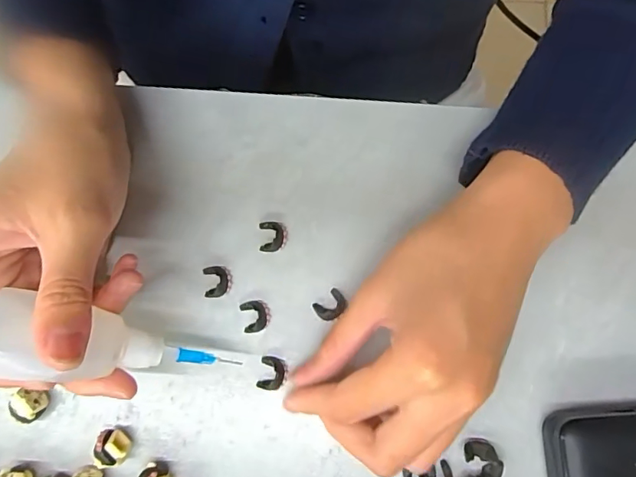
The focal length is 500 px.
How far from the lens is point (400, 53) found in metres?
0.342

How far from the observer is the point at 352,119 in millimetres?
277

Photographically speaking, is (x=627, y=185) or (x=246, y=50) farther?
(x=246, y=50)

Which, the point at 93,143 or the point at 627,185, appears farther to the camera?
the point at 627,185

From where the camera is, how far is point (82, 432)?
0.244 meters

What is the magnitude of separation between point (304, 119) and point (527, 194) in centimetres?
12.5

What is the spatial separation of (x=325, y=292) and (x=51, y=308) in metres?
0.127

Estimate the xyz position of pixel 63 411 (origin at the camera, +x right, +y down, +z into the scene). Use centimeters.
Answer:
(-12.6, 8.6, 24.6)

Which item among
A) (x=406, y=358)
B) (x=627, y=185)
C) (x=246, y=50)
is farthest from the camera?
(x=246, y=50)

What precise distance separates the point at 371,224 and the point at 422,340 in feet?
0.302

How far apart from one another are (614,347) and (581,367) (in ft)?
0.067

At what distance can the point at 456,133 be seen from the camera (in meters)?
0.275

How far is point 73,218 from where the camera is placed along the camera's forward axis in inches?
7.67

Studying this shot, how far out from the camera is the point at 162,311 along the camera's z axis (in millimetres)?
252

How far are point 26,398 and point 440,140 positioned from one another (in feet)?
0.802

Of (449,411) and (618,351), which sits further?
(618,351)

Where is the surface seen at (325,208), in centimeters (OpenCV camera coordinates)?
(0.4, -1.6, 26.8)

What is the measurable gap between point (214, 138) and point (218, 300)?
88 mm

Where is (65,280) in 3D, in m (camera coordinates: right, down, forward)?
(-0.096, 0.016, 0.191)

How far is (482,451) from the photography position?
9.55 inches

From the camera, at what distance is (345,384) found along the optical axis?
0.208 m

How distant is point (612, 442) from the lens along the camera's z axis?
0.225m

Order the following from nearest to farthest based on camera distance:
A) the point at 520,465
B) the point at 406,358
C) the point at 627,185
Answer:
1. the point at 406,358
2. the point at 520,465
3. the point at 627,185
